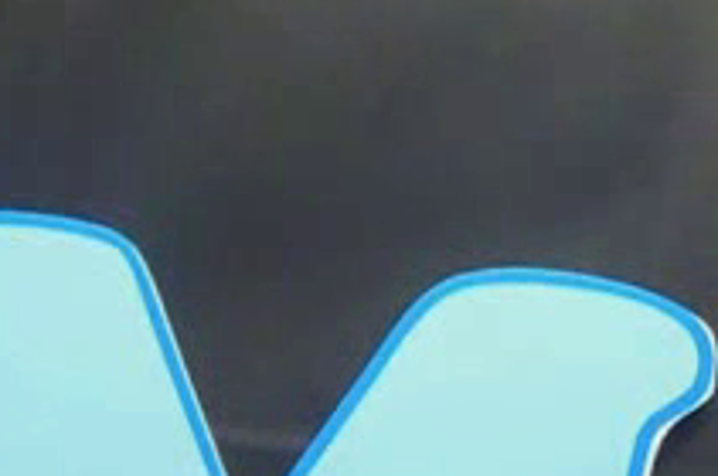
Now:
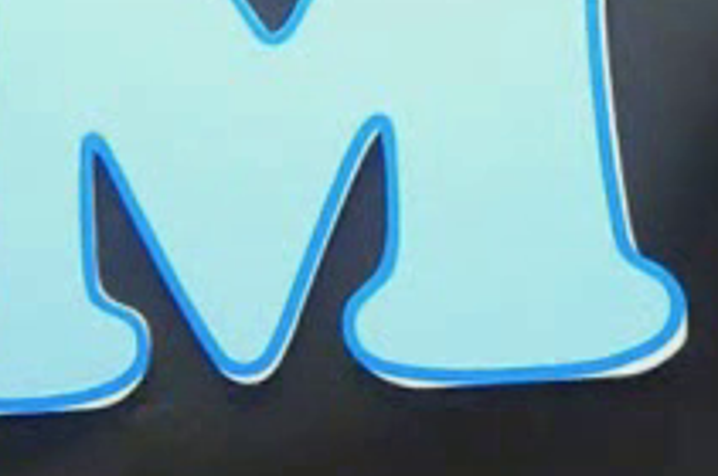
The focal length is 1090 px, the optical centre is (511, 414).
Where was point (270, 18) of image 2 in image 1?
out of view
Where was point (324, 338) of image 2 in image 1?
out of view
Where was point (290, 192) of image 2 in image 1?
out of view
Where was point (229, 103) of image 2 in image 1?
out of view
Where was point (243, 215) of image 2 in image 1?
out of view
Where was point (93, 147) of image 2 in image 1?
out of view
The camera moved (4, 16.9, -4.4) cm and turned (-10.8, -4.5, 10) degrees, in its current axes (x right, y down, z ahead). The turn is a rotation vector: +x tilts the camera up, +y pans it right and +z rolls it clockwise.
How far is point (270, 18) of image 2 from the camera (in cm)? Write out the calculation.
Same point in image 1: out of view, so can't triangulate
Depth ≈ 44.6 cm
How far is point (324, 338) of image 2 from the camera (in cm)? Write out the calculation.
Same point in image 1: out of view, so can't triangulate
Depth ≈ 47.1 cm
